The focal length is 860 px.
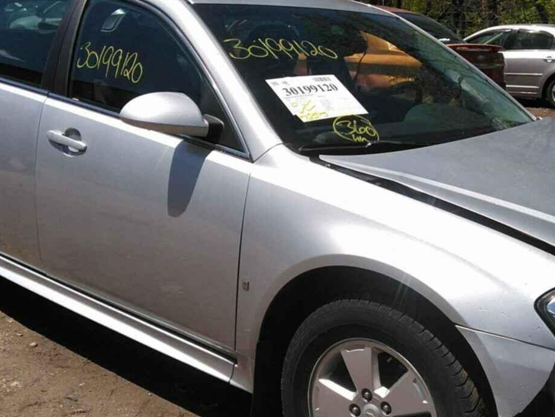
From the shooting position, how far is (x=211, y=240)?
2.97 meters

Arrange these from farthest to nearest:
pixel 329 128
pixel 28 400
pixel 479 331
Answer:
pixel 28 400, pixel 329 128, pixel 479 331

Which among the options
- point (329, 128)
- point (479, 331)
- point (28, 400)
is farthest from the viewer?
point (28, 400)

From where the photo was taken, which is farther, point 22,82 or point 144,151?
point 22,82

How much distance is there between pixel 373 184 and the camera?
2674 millimetres

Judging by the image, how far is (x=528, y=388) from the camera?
7.26ft

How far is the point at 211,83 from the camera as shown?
3141 millimetres

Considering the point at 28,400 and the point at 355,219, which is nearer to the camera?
the point at 355,219

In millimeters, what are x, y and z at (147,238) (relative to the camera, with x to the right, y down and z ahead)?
(-469, 112, 3188)

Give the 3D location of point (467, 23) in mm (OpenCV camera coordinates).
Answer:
(5012, -4869, 22305)

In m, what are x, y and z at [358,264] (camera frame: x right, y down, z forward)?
(0.24, 0.17, 2.53)

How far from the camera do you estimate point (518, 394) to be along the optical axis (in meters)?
2.23

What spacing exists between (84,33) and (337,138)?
1.32m

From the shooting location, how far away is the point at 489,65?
11498 millimetres

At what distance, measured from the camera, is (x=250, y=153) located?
294cm

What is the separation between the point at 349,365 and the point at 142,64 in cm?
152

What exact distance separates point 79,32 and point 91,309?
1.16m

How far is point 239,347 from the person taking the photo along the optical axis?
296cm

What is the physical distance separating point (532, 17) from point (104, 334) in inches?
751

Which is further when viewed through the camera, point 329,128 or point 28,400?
point 28,400

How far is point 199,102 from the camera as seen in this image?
3.17 metres

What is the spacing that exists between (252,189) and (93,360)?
5.14ft

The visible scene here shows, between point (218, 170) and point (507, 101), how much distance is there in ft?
5.48
